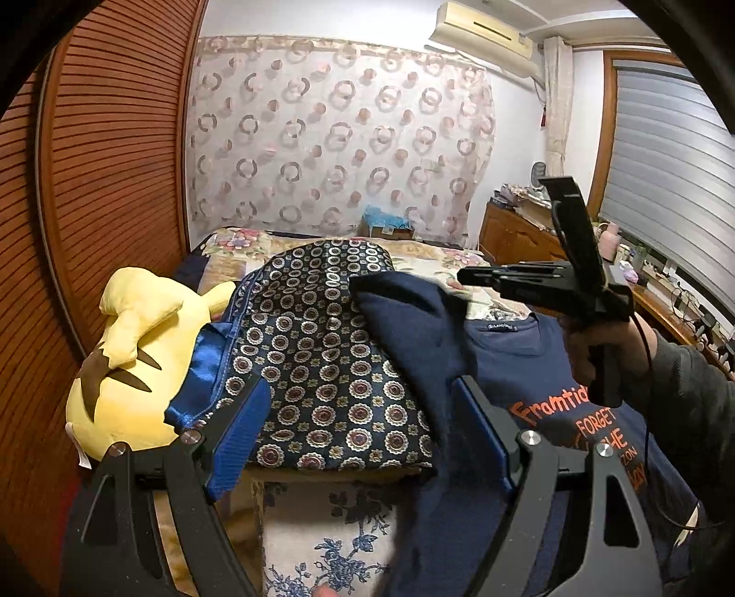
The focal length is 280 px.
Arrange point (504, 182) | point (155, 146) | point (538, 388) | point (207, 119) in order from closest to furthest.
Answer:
point (538, 388) → point (155, 146) → point (207, 119) → point (504, 182)

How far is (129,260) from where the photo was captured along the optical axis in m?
0.62

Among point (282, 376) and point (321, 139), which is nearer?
point (282, 376)

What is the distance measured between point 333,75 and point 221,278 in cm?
155.5

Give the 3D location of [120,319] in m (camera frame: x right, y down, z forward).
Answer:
(-0.365, 0.013, 0.318)

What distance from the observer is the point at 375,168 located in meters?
1.81

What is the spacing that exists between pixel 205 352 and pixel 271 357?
0.177 ft

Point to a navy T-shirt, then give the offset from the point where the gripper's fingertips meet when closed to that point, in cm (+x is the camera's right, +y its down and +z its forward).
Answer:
(528, 368), offset (22.0, 4.0, 19.3)

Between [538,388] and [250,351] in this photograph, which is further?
[538,388]

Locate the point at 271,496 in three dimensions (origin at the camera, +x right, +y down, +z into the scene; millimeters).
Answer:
(-66, 137, 171)

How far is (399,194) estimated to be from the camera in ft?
6.32

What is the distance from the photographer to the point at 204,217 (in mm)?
1757

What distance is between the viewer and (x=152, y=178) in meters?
0.66

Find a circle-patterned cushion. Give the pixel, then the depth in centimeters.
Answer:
(322, 345), 22.4 centimeters

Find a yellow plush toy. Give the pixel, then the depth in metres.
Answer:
[133, 349], 0.311 metres

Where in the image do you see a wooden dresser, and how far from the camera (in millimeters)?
(515,239), 1776 millimeters

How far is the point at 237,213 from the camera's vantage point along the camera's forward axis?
1.80 meters

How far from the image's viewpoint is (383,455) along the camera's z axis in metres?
0.15

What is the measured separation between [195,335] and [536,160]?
2621 millimetres

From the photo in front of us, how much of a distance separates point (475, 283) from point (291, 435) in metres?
0.23

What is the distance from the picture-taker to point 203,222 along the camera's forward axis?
5.822ft
